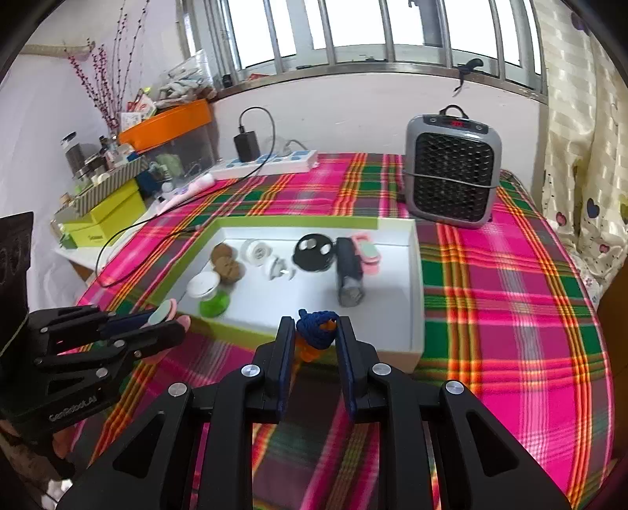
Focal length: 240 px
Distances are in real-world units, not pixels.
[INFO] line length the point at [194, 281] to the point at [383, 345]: 178 millimetres
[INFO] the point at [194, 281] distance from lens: 210 millimetres
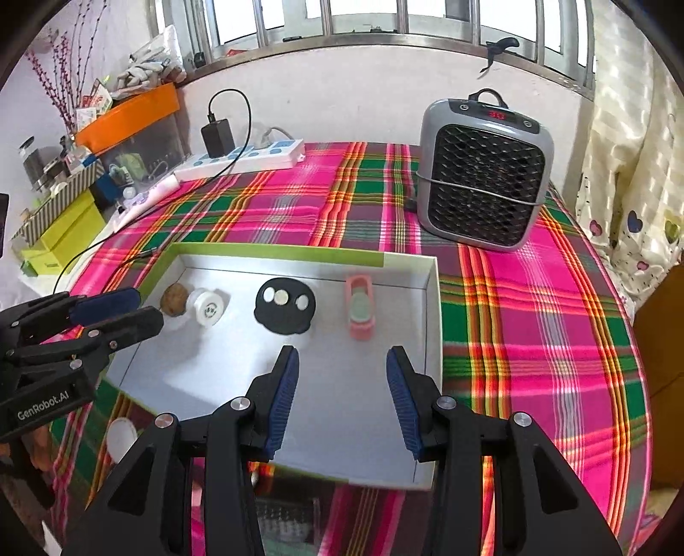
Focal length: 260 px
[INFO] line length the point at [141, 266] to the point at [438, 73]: 568 millimetres
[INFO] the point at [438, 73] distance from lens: 337 millimetres
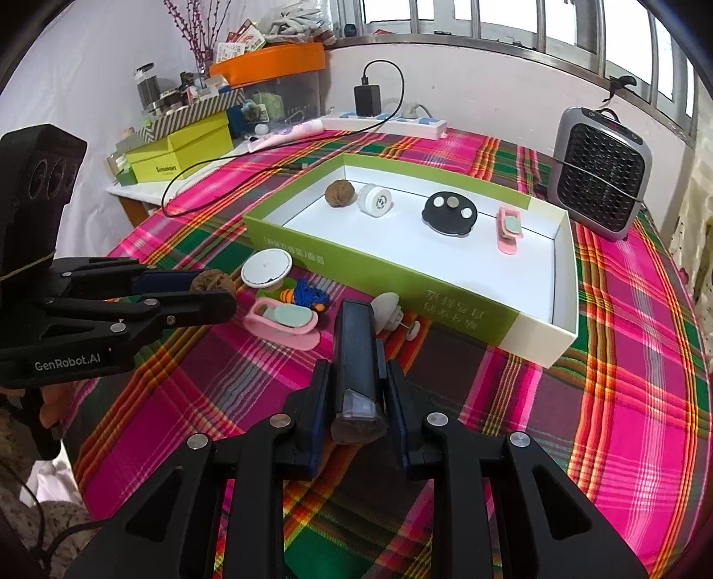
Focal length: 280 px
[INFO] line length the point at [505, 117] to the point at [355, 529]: 670 millimetres
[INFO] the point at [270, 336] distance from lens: 155 millimetres
